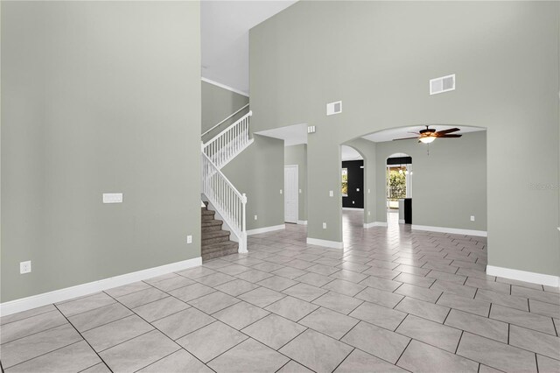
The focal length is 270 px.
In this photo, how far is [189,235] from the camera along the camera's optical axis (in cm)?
482

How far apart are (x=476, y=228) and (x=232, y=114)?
8574mm

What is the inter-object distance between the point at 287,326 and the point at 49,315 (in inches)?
106

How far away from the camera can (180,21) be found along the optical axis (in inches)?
185

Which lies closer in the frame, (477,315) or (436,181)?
(477,315)

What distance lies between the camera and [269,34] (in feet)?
24.7

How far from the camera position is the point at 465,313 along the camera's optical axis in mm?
3029

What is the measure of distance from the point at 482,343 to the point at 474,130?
713 centimetres

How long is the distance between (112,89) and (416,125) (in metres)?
5.17

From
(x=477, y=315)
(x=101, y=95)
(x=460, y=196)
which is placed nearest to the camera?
(x=477, y=315)

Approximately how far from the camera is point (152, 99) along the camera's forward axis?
4332 millimetres

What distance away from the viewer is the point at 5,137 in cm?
304

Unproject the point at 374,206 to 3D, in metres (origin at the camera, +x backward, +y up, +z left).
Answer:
(-9.97, -0.73, -3.48)

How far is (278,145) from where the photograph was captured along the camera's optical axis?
9.00 meters

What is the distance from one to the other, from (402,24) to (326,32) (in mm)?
1761

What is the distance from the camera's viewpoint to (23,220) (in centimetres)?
315

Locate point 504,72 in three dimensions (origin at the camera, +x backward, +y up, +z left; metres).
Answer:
(-4.21, 1.79, -3.51)

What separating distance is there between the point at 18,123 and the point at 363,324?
14.7 feet

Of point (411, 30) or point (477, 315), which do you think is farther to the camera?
point (411, 30)

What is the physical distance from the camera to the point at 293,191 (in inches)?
436

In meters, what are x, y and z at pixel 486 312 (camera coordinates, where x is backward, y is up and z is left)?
(-3.08, -1.44, -2.36)

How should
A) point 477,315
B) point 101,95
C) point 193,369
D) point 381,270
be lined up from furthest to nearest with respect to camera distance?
point 381,270
point 101,95
point 477,315
point 193,369
